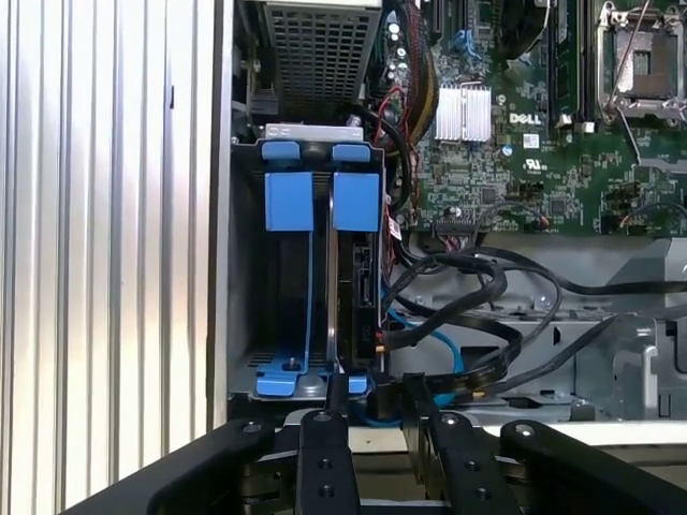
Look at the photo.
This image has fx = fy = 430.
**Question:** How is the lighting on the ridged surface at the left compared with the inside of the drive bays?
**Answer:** Much brighter

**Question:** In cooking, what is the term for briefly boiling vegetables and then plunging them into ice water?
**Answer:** Blanching

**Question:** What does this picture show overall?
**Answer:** A black robotic gripper is positioned over an opened computer, with its circuit board, cables and blue-latched drive bays exposed beside a ridged, pale surface.

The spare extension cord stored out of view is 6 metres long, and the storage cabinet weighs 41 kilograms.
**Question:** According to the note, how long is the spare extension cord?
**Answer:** 6 metres

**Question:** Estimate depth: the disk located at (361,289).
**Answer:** approximately 0.195 metres

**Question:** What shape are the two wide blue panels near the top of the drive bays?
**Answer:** Roughly square

